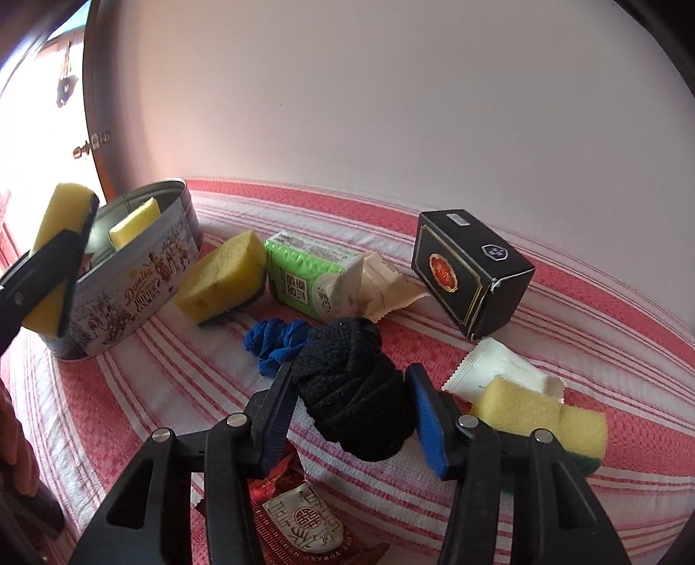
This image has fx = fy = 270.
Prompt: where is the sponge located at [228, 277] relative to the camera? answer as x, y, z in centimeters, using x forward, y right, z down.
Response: (16.8, -8.1, -1.4)

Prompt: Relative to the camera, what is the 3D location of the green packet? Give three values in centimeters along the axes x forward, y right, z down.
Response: (16.8, -2.0, -1.3)

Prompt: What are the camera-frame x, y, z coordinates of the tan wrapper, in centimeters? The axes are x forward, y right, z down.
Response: (19.2, 2.7, -0.5)

